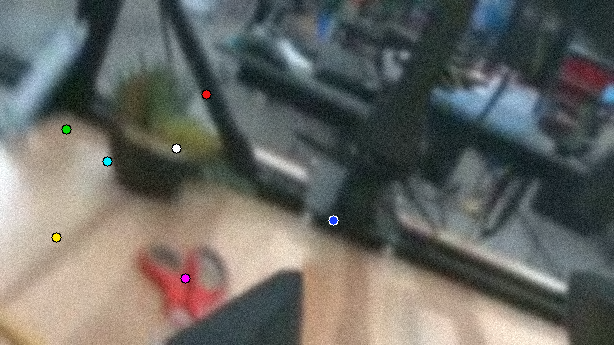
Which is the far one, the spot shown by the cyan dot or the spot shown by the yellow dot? the spot shown by the cyan dot
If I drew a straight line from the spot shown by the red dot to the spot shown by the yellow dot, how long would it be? 28.0 centimetres
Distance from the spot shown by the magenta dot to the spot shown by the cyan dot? 22.1 centimetres
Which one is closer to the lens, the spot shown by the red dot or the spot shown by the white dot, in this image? the spot shown by the white dot
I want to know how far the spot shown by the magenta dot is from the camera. 52.6 centimetres
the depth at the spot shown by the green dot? 72.2 centimetres
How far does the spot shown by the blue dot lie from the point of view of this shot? 74.2 centimetres
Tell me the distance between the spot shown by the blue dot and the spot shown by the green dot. 32.4 centimetres
